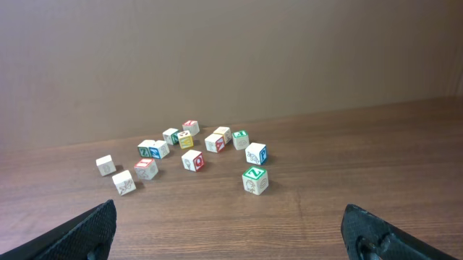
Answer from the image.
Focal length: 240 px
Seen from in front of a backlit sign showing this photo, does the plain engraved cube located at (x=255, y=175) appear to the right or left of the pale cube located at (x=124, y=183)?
right

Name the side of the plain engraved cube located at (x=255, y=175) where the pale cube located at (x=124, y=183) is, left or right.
left

